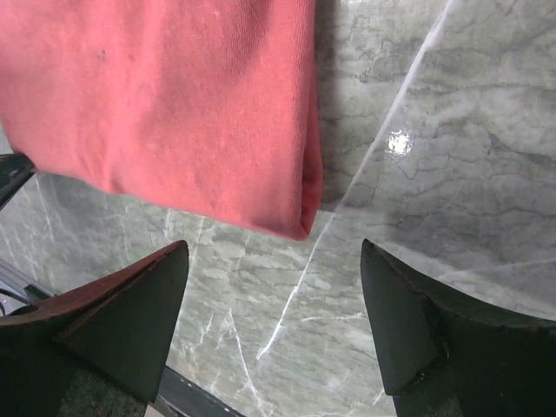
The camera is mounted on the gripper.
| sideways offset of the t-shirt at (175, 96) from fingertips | 4.6 centimeters to the left |
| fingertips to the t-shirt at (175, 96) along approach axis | 5.8 centimeters |
